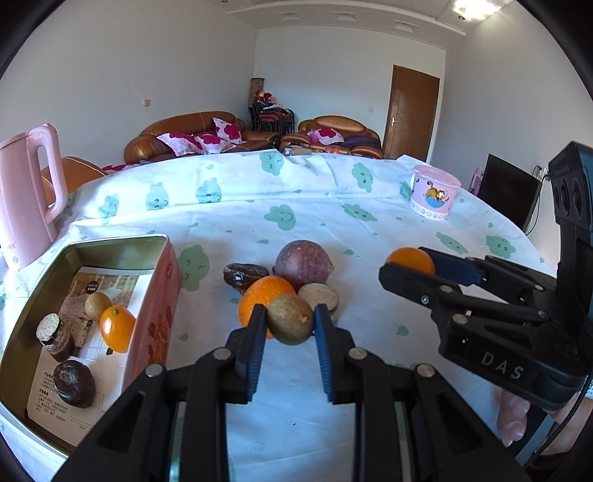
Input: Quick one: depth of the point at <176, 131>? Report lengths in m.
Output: 2.055 m or so.
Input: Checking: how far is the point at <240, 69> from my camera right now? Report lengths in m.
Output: Maybe 2.985 m.
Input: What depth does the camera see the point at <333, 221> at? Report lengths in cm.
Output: Its depth is about 32.0 cm.
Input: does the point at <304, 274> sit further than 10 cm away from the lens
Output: yes
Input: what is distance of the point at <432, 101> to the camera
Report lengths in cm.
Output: Estimated at 276.0 cm.
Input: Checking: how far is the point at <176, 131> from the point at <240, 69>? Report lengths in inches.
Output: I'd say 84.5 in.
